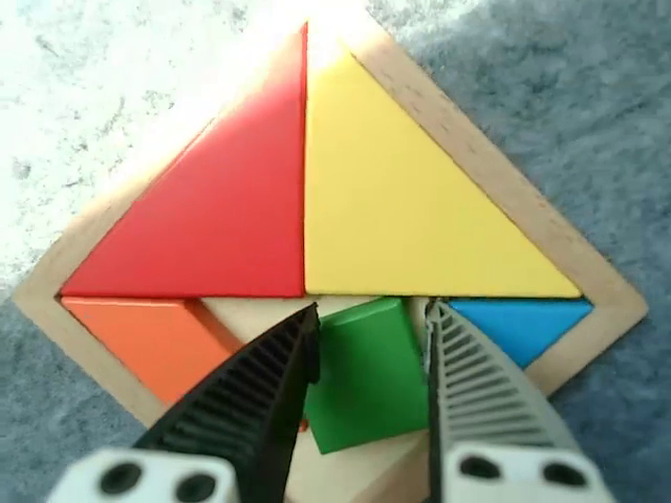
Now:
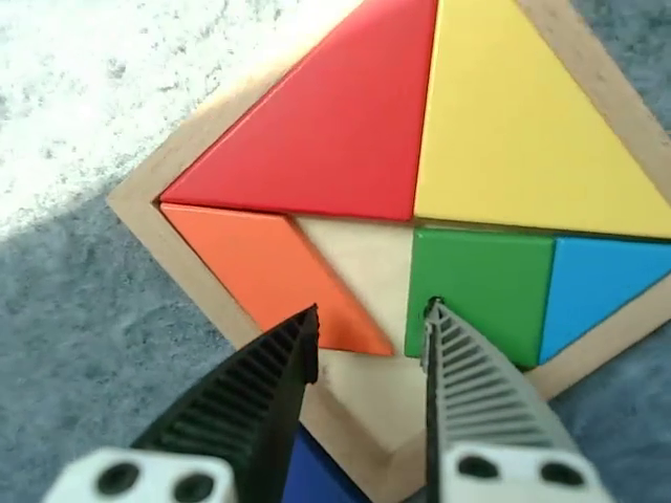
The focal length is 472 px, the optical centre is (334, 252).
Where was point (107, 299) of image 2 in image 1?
[41, 392]
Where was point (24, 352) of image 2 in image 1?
out of view
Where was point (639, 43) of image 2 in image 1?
[525, 109]
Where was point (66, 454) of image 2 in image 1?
out of view
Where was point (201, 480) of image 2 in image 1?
on the gripper
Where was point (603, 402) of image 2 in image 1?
hidden
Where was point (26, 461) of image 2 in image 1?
out of view
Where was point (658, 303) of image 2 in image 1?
[567, 359]
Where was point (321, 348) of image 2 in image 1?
hidden
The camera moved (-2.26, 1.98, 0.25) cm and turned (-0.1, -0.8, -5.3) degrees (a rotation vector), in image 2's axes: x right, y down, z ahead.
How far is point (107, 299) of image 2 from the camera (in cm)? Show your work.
Same point in image 1: (41, 392)
Lens distortion: small
Without the rotation = (41, 392) rotated by (0.1, 0.8, 5.3) degrees = (39, 363)
Shift in x = 39 - 107 = -68 px
Pixels from centre = 39 - 334 = -295 px
Depth = (focal length * move right - pixels from centre * move ahead) / shift = (472 * (-2.26) - (-295) * 0.25) / (-68) = (-1066.72 - (-73.75)) / (-68) = -992.97 / (-68) = 14.6 cm
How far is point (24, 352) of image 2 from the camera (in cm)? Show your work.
Same point in image 1: out of view, so can't triangulate
Estimated depth: about 14.9 cm
